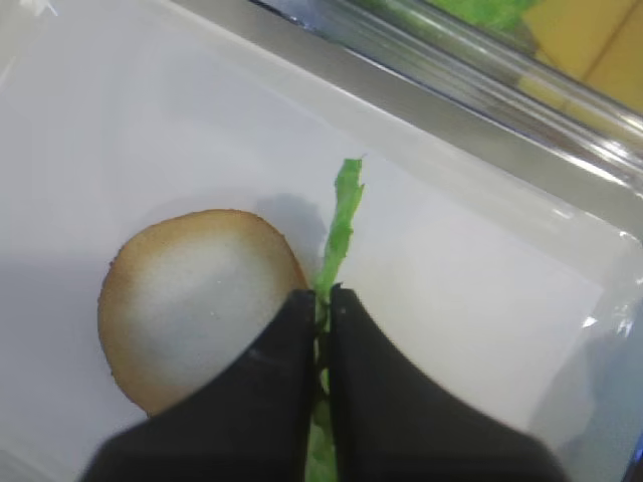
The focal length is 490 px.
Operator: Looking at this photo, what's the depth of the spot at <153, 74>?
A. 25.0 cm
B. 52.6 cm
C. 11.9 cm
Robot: A
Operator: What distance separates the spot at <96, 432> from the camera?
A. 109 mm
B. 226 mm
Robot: B
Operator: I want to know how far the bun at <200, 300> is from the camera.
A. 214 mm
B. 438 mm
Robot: A
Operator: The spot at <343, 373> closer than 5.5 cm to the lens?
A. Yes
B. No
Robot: B
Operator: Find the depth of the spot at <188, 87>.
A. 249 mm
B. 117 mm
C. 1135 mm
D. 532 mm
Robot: A
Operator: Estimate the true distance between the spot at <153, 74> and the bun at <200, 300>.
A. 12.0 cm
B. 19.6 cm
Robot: A
